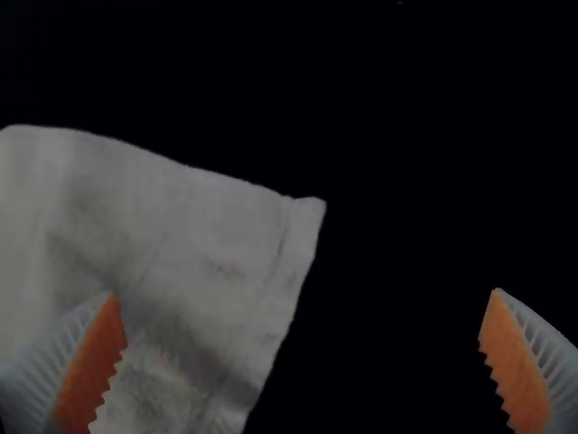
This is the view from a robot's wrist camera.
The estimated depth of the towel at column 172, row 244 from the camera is 269 mm.
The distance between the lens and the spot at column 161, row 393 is 232 mm.
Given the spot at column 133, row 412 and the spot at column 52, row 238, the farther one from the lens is the spot at column 52, row 238.
